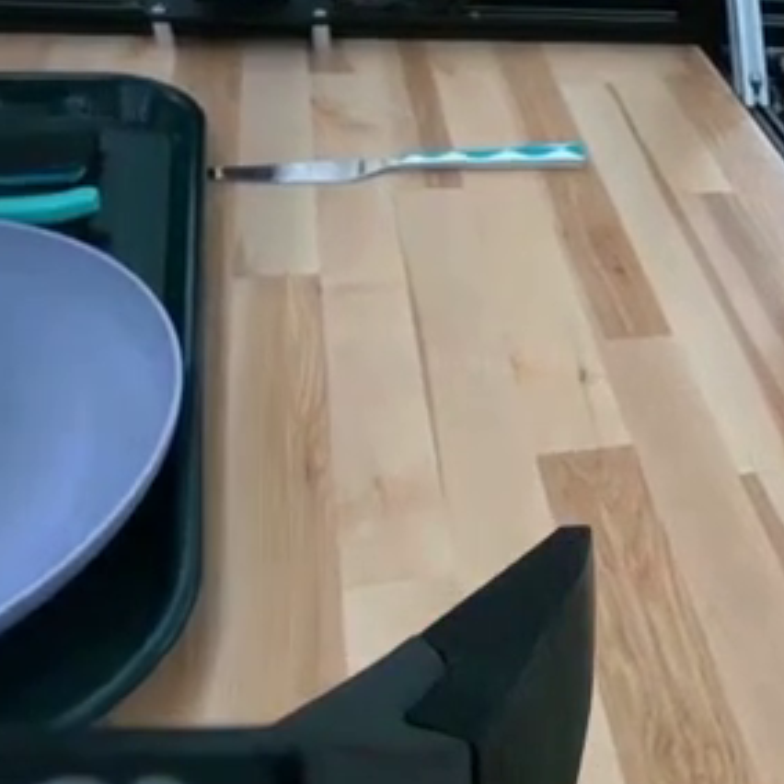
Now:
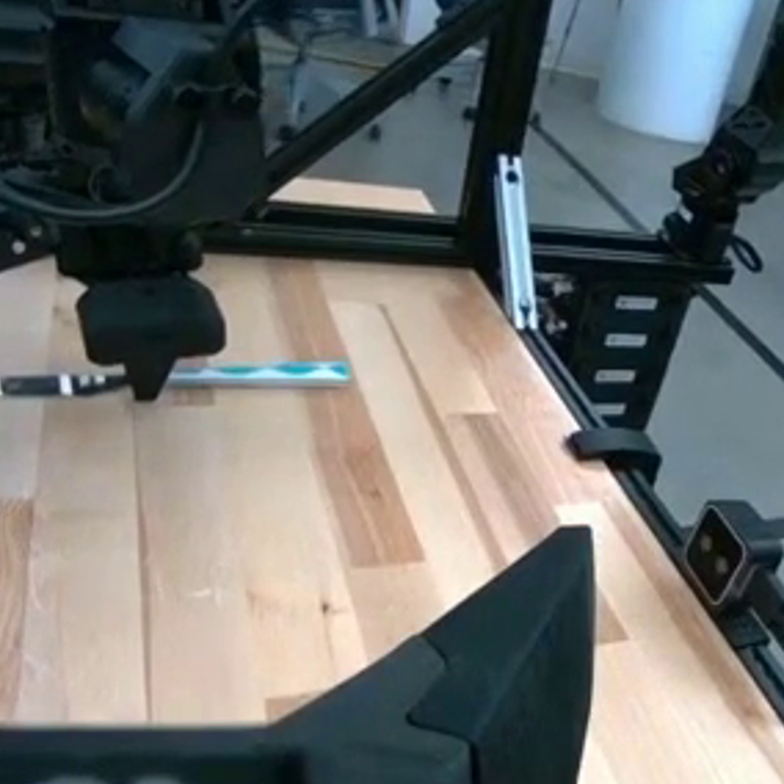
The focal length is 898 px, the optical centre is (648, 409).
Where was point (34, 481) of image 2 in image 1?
[317, 258]
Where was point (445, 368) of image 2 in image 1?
[678, 148]
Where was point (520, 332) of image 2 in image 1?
[751, 110]
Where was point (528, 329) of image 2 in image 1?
[759, 106]
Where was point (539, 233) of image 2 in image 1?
[768, 1]
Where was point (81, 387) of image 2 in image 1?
[347, 174]
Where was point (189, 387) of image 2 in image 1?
[438, 171]
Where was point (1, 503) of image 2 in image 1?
[294, 278]
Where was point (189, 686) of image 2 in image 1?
[470, 441]
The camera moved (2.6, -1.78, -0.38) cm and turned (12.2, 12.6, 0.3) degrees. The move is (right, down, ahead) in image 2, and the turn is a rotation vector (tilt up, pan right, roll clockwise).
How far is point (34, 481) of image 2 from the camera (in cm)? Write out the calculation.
Same point in image 1: (317, 258)
Lens distortion: too large to triangulate
Estimated depth ≈ 44.6 cm
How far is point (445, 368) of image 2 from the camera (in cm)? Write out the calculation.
Same point in image 1: (678, 148)
Lens distortion: small
Corrected for the turn = (678, 148) rotated by (-12.2, -12.6, -0.3) degrees = (480, 345)
Disparity in x = 480 − 445 = 35 px
Pixels from centre = 480 − 648 = -168 px
Depth = (focal length × move right − pixels from centre × move ahead) ÷ disparity = (898 × 2.6 − (-168) × (-0.38)) ÷ 35 = (2334.8 − 63.84) ÷ 35 = 2270.96 ÷ 35 = 64.9 cm
